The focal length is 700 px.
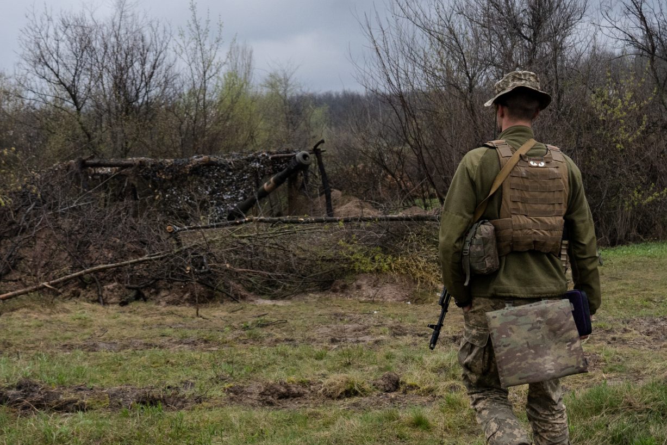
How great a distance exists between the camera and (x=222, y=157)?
15.8 metres

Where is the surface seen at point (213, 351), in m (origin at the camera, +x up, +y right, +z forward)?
(-1.35, -1.25, 7.33)

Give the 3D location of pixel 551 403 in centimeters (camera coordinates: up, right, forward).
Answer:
(-89, 108, 339)

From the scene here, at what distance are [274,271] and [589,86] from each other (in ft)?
34.3

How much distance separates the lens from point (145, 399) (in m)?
5.41

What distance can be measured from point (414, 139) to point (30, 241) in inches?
367

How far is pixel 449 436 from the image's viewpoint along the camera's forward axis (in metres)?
4.60

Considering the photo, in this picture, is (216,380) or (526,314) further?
(216,380)

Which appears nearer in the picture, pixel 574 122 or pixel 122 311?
pixel 122 311

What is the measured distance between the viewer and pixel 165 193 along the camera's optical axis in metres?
15.3

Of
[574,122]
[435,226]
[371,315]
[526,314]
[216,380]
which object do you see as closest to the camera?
[526,314]

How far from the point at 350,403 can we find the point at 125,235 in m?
7.02

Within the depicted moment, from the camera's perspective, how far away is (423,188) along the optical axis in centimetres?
1818

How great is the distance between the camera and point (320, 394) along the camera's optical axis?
5.70 metres

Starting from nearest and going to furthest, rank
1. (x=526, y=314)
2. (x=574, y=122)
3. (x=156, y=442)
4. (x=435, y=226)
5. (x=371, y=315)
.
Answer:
(x=526, y=314), (x=156, y=442), (x=371, y=315), (x=435, y=226), (x=574, y=122)

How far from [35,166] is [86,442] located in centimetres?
1216

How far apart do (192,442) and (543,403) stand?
227 cm

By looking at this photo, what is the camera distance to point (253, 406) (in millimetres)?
5402

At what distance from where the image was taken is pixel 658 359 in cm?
628

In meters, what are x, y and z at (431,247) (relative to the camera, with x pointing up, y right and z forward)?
(-0.40, 1.56, 11.07)

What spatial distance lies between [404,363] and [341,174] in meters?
16.0

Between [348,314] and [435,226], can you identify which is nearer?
[348,314]

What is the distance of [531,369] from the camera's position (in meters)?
3.19
